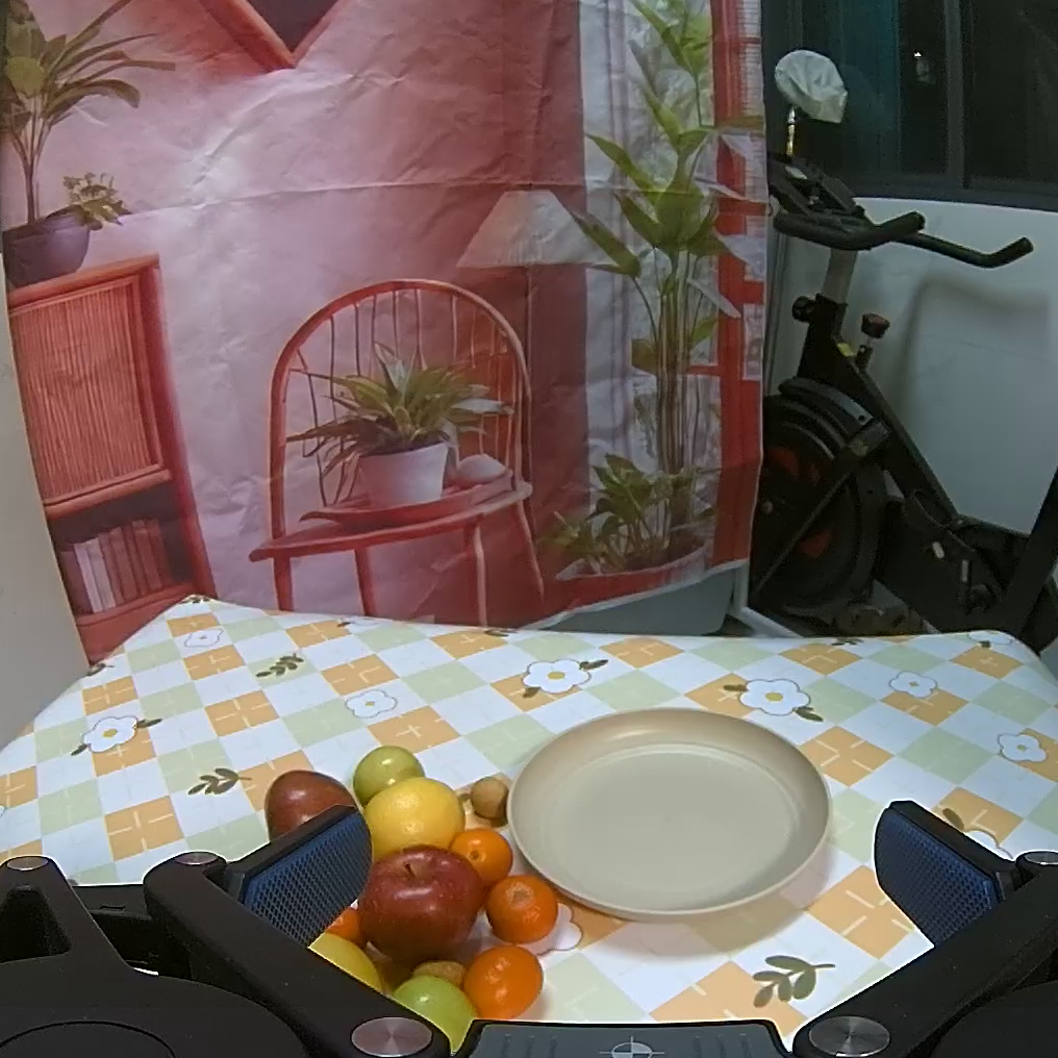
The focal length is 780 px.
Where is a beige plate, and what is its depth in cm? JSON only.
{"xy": [666, 812], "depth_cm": 49.0}
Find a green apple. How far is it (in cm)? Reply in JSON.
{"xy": [383, 765], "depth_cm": 47.1}
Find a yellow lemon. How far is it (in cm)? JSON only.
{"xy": [406, 812], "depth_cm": 42.2}
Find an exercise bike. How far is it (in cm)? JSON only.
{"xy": [863, 545], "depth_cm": 147.8}
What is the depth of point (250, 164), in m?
0.80
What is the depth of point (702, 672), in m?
0.66
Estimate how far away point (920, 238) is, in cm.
135.0
